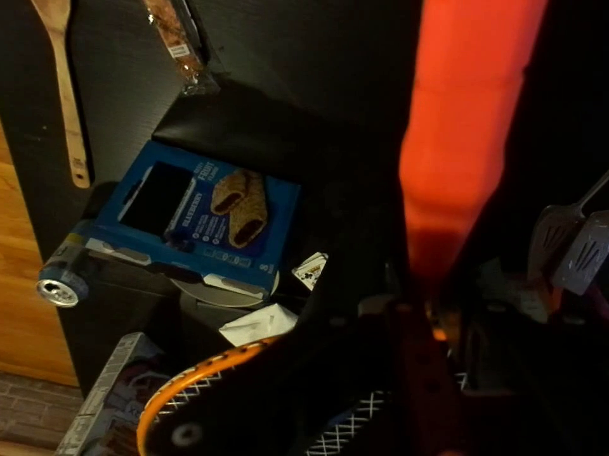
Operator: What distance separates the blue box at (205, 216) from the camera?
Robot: Depth: 569 mm.
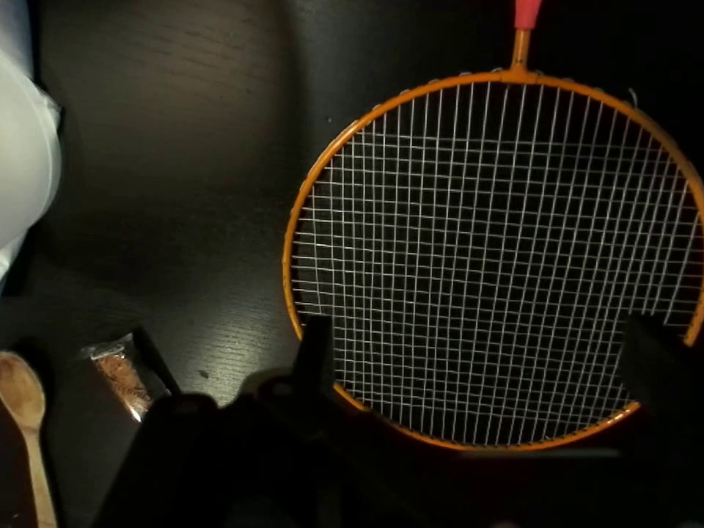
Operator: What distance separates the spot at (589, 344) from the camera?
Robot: Depth: 383 mm.
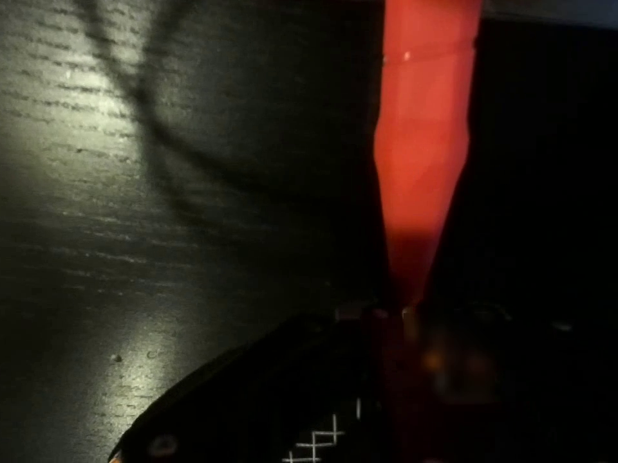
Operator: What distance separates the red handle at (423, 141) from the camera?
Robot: Depth: 131 mm.
